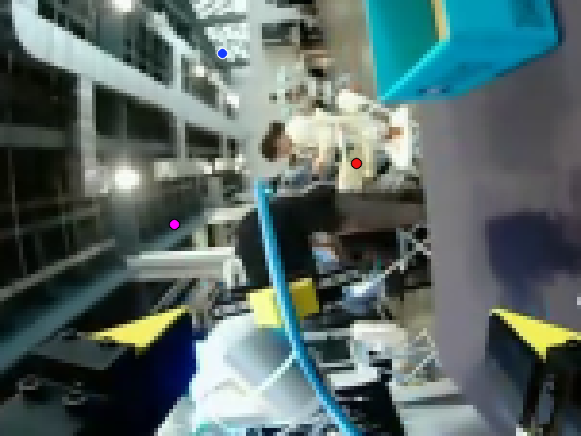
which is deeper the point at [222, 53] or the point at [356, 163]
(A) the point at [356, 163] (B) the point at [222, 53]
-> (B) the point at [222, 53]
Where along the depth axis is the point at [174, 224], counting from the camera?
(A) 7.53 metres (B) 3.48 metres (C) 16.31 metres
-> (A) 7.53 metres
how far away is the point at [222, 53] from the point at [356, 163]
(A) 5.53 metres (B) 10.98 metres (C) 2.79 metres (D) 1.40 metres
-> (A) 5.53 metres
